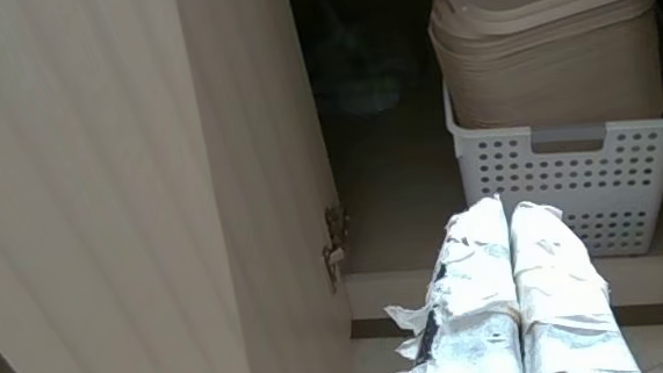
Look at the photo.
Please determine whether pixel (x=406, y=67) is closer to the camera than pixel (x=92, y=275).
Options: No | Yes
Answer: No
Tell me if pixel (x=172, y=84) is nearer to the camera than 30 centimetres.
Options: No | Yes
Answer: No
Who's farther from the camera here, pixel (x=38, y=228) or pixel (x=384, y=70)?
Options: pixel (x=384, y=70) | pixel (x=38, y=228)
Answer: pixel (x=384, y=70)
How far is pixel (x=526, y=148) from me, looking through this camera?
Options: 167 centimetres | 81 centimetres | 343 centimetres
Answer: 81 centimetres
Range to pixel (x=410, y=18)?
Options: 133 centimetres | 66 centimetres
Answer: 133 centimetres
